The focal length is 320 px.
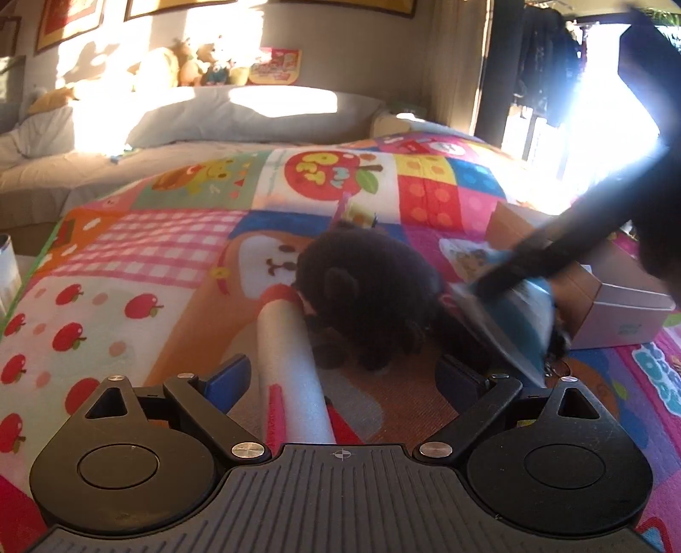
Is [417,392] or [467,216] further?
[467,216]

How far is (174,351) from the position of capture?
0.18 m

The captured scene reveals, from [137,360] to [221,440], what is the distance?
14.2 centimetres

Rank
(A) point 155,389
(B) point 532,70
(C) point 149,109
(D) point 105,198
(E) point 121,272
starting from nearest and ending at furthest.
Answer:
(A) point 155,389
(E) point 121,272
(D) point 105,198
(C) point 149,109
(B) point 532,70

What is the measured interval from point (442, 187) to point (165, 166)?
0.85 meters

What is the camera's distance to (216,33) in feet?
3.83

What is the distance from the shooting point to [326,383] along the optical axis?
0.578ft

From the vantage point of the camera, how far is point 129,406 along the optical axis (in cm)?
6.8

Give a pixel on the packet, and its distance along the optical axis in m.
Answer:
(515, 314), 0.166 m

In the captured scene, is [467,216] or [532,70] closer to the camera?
[467,216]

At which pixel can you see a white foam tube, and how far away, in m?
[289, 374], 0.135 m

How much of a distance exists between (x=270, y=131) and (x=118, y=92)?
0.94 m

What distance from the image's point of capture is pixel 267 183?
42.1cm

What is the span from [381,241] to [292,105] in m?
1.32

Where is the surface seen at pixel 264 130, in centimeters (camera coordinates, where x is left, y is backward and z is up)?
(33.6, -125.3, 65.2)

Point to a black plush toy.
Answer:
[365, 297]

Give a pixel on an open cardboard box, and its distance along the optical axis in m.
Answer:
[613,293], 0.194 m

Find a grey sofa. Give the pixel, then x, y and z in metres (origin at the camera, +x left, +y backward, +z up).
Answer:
[238, 114], at (0.457, -1.223, 0.734)

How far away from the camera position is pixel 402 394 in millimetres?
176

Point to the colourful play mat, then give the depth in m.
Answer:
(178,255), 0.269 m

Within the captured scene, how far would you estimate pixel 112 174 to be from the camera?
795mm

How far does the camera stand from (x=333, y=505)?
4.5 cm

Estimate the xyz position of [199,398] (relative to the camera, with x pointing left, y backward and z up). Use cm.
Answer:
(4.1, -8.0, -3.4)
